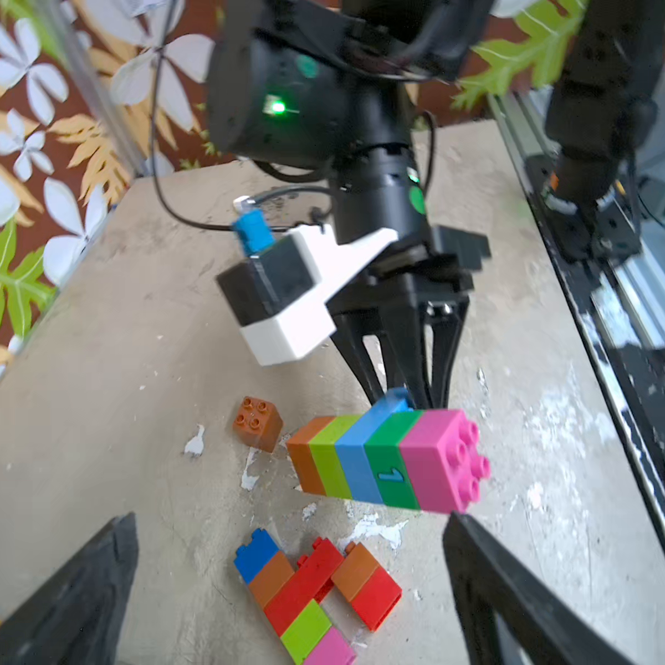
### In this wrist-cam shot, is the orange brick located at (267, 583) on the left or the right side of the fingers? Return JSON.
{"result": "left"}

### Relative to the claw's center line in the wrist camera, how far up or down is the orange brick located at (267, 583), in cm? Return JSON. Count up as positive.
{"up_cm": -19.2}

### How far forward of the tool tip is the orange brick located at (267, 583), along the tool axis, in cm? Return JSON.
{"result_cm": 10.2}

